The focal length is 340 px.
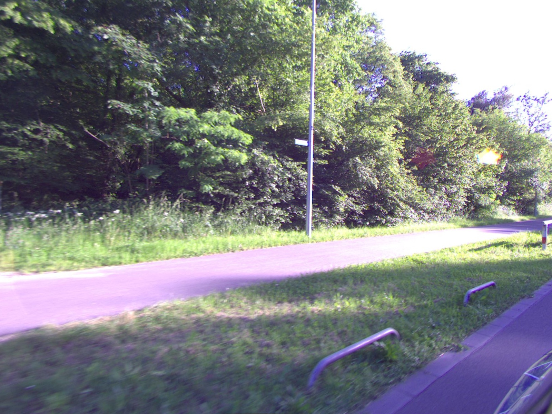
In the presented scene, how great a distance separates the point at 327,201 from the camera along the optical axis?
13.9 m

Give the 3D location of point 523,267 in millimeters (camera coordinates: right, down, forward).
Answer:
(5630, 1321, 8120)

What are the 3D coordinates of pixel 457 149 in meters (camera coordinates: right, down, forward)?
(9.84, -3.00, 19.12)

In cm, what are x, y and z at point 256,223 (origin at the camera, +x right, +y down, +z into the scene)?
(-75, 61, 1310)

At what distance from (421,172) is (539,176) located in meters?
23.6

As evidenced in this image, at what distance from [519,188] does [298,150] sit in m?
33.1

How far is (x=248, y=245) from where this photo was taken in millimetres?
9447

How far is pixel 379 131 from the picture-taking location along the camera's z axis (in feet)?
48.1

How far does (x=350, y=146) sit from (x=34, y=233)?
1137 cm

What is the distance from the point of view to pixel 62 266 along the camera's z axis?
6.45 m

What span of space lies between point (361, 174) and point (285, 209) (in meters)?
3.45

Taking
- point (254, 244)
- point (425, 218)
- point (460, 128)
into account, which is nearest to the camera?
point (254, 244)

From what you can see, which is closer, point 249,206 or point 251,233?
point 251,233

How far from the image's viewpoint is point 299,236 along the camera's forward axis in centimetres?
1082

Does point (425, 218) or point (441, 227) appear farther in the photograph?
point (425, 218)

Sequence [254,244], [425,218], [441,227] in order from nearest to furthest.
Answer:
[254,244] < [441,227] < [425,218]

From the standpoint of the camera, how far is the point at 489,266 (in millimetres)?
8188

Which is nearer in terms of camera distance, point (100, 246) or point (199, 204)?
point (100, 246)

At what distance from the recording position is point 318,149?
13.2 metres

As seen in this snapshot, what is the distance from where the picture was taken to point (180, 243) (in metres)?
8.64

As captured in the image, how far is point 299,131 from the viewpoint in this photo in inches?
508

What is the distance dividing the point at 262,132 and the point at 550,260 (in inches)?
390

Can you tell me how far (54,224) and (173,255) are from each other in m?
3.96
